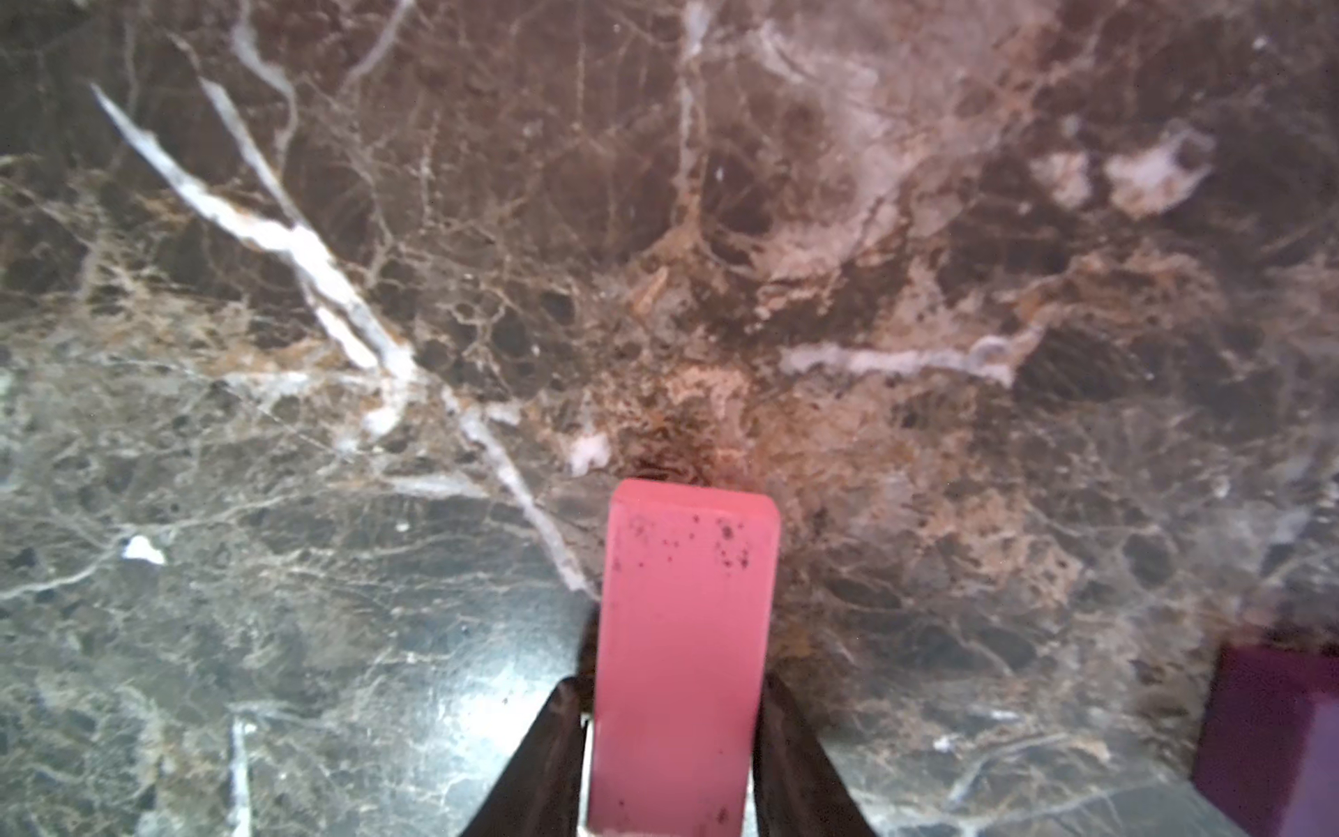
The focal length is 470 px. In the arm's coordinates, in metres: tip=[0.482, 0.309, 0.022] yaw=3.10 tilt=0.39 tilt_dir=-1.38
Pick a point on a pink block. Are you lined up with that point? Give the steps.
Pink block: pixel (685, 580)
Going straight down, the gripper lands at: (666, 698)
Offset right in the image ≈ 0.004 m
Offset up in the image ≈ 0.028 m
Image right, in the arm's axes = (cos(yaw), sin(yaw)) = (cos(3.10), sin(3.10)) = (-0.999, 0.042)
Image up, in the arm's axes = (-sin(yaw), cos(yaw)) = (-0.042, -0.999)
Move = offset right * image right + offset up * image up = 0.004 * (-0.999, 0.042) + 0.028 * (-0.042, -0.999) = (-0.005, -0.028) m
New position = tip + move = (0.482, 0.309) + (-0.005, -0.028) = (0.477, 0.281) m
Distance to move = sqrt((-0.005)^2 + (-0.028)^2) = 0.028 m
Lined up (within 0.02 m)? 0.028 >= 0.02, so no
